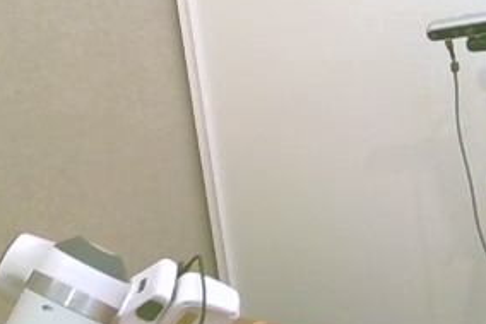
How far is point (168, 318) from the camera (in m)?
0.756
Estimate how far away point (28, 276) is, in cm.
68.3
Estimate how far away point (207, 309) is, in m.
0.760
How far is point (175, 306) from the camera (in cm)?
74.6
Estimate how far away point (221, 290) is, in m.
0.754
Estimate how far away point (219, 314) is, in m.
0.763
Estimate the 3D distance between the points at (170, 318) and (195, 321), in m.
0.032
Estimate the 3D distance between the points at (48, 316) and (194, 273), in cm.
18.0
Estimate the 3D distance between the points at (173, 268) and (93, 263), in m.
0.124
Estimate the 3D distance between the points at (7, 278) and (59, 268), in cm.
10.2
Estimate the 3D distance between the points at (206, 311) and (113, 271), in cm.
14.1
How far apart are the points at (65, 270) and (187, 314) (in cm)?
17.1
